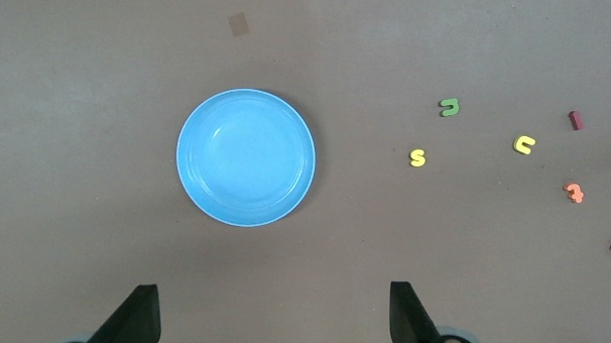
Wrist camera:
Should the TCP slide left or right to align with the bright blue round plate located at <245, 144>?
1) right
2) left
2) left
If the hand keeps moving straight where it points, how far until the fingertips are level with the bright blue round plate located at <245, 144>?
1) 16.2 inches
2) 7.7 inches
1) 16.2 inches
